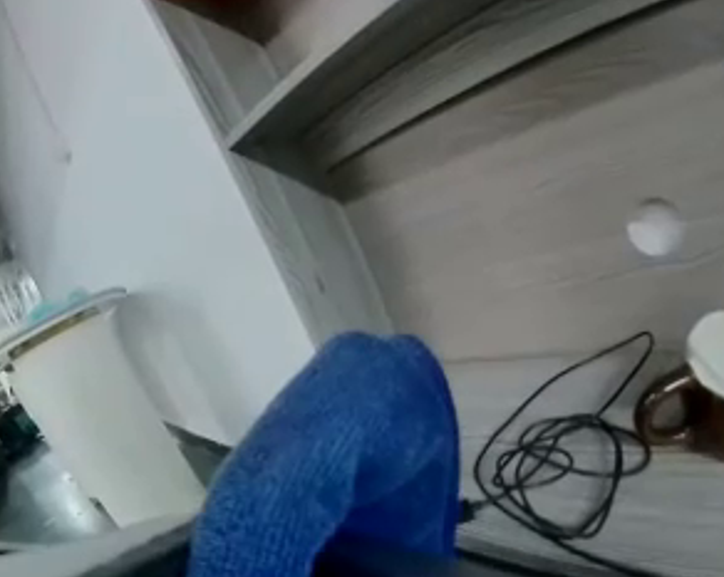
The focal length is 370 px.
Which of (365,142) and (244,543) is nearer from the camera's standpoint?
(244,543)

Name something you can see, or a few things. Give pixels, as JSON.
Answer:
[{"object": "coiled black cable", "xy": [566, 446]}]

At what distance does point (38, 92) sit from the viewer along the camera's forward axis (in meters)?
1.013

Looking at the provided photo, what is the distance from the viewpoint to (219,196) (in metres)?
0.705

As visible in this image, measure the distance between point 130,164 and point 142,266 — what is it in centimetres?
34.4

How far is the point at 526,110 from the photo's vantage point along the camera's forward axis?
1.109 feet

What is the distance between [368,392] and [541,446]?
24.3 centimetres

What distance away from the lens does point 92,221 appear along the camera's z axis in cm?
116.9

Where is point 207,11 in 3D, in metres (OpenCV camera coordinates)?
(-0.164, -0.348, 0.382)

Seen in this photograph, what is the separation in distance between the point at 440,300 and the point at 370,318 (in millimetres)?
87

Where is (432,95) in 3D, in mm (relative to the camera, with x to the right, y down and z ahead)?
(74, -185, 357)

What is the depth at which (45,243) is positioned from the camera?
1792mm

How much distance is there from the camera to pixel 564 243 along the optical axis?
1.209 feet

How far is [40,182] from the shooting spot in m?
1.401

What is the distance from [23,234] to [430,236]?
3269 mm

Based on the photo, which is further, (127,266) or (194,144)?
(127,266)

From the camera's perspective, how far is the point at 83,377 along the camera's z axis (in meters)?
0.731
